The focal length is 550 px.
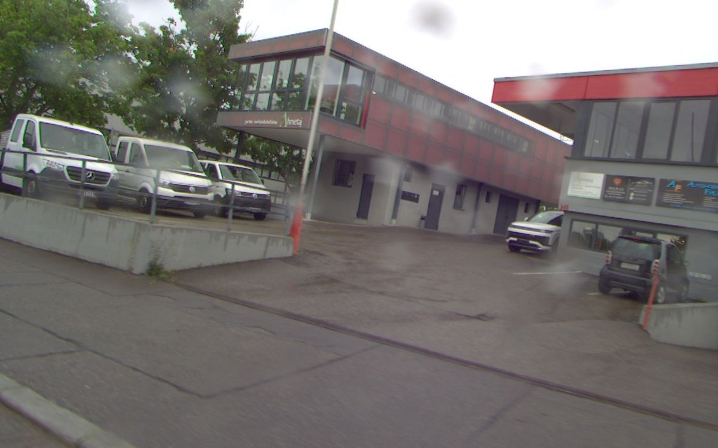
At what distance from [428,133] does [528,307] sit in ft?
50.9

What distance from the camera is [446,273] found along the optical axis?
12779 millimetres

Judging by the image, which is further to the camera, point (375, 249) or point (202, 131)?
point (202, 131)

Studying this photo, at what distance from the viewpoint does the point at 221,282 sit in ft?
28.6

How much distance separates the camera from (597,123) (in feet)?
60.9

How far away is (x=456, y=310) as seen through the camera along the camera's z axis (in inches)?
334

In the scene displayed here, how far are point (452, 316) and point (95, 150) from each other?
13.8m

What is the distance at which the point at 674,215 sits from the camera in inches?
592

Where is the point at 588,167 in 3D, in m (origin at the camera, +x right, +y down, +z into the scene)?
(7.57, -1.79, 17.37)

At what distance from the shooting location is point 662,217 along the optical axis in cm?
1530

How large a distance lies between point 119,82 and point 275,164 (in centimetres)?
1348

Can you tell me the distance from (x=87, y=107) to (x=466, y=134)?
52.5 ft

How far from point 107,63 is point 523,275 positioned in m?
16.9

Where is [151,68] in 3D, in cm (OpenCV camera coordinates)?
(-972, -713, 2743)

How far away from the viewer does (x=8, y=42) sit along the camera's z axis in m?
20.5

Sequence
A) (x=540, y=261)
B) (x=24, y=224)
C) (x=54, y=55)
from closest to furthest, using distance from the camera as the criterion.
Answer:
(x=24, y=224) → (x=540, y=261) → (x=54, y=55)

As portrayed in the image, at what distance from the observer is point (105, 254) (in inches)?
361

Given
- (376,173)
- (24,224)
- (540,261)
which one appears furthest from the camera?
(376,173)

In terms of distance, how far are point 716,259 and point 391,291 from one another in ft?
33.8

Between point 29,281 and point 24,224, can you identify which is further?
point 24,224

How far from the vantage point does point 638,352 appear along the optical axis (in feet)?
25.2

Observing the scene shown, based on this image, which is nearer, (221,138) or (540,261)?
(540,261)

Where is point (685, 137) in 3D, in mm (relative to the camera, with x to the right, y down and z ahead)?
(12372, -3162, 19512)
